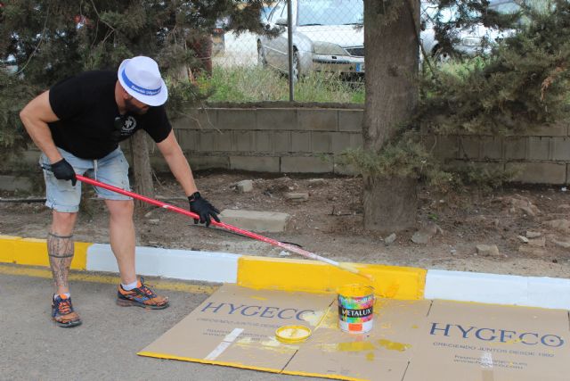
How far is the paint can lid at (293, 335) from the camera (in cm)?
379.3
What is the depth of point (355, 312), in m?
3.760
